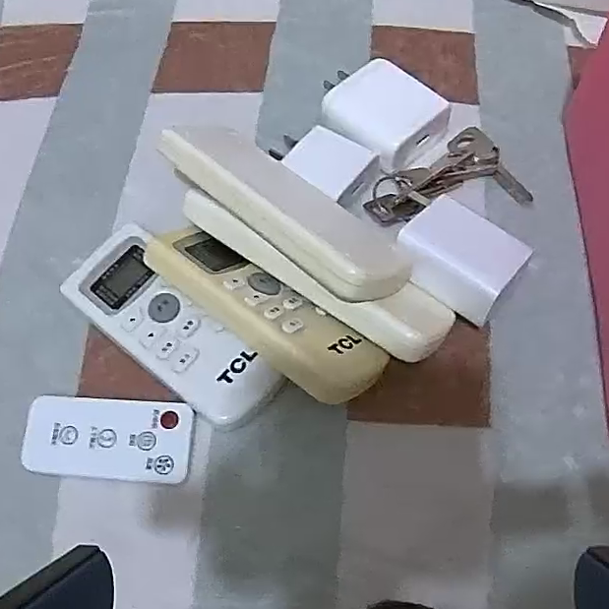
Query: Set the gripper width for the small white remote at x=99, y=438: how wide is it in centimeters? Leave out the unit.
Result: 3.9
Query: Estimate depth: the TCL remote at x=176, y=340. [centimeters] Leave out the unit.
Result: 34.6
